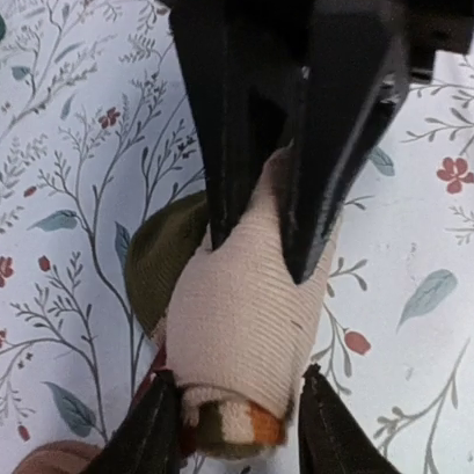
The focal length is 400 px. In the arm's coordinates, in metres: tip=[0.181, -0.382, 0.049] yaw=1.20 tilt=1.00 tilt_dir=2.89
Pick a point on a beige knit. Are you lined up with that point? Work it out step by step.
Beige knit: pixel (241, 326)
Where the gripper would land if it went straight down: (241, 389)
Error right in the picture ≈ 0.001 m
Error up in the picture ≈ 0.016 m
Picture right, in the arm's axes = (cos(yaw), sin(yaw)) = (cos(1.20), sin(1.20)) = (0.362, 0.932)
Picture up, in the arm's axes = (-sin(yaw), cos(yaw)) = (-0.932, 0.362)
Move = error right × picture right + error up × picture up = 0.001 × (0.362, 0.932) + 0.016 × (-0.932, 0.362) = (-0.015, 0.007) m
Target = tip + move = (0.181, -0.382) + (-0.015, 0.007) = (0.166, -0.375) m
Distance to move = √((-0.015)² + 0.007²) = 0.017 m
Lined up (within 0.02 m)? 0.017 < 0.02, so yes
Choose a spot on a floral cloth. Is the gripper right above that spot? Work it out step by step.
Floral cloth: pixel (453, 343)
Where the gripper would land if it went straight down: (241, 389)
Error right in the picture ≈ 0.073 m
Error up in the picture ≈ 0.012 m
Picture right, in the arm's axes = (cos(yaw), sin(yaw)) = (cos(1.20), sin(1.20)) = (0.362, 0.932)
Picture up, in the arm's axes = (-sin(yaw), cos(yaw)) = (-0.932, 0.362)
Move = error right × picture right + error up × picture up = 0.073 × (0.362, 0.932) + 0.012 × (-0.932, 0.362) = (0.015, 0.072) m
Target = tip + move = (0.181, -0.382) + (0.015, 0.072) = (0.196, -0.310) m
Distance to move = √(0.015² + 0.072²) = 0.074 m
Lined up (within 0.02 m)? 0.074 ≥ 0.02, so no
